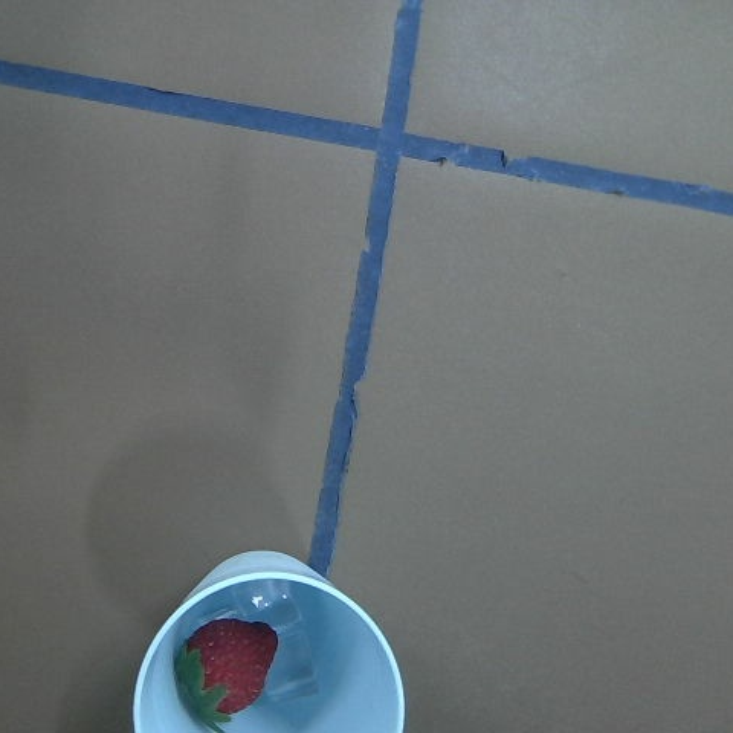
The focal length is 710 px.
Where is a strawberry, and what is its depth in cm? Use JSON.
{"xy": [223, 663], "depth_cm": 25.6}
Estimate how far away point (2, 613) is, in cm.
28.2
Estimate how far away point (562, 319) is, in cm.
29.5
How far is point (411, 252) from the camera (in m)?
0.294
